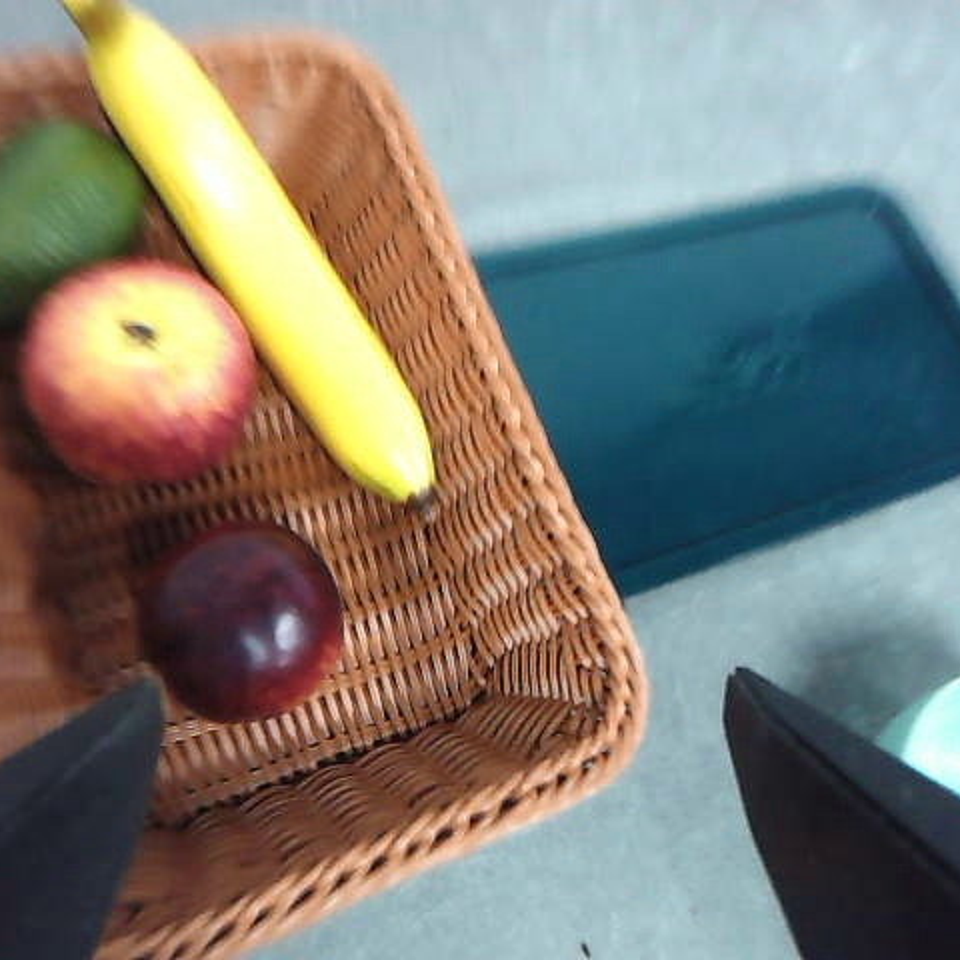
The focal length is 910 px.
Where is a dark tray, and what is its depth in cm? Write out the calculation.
Pixel: (755, 375)
Edges: (706, 217), (815, 524)
Apparent span = sqrt((815 - 706)^2 + (524 - 217)^2) = 326 px
Physical span ≈ 16.2 cm
Depth = focal length * physical span / apparent span = 910 * 16.2 / 326 = 45.2 cm
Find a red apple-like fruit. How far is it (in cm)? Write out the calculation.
Pixel: (137, 351)
Edges: (139, 261), (139, 479)
Apparent span = 479 - 261 = 218 px
Physical span ≈ 6.8 cm
Depth = focal length * physical span / apparent span = 910 * 6.8 / 218 = 28.4 cm
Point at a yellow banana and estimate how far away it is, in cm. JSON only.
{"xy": [243, 229], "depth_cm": 31.2}
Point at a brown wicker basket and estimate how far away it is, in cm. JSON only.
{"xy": [483, 705], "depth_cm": 31.7}
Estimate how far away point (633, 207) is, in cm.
44.3
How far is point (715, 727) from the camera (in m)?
0.35
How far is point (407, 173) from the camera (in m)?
0.34
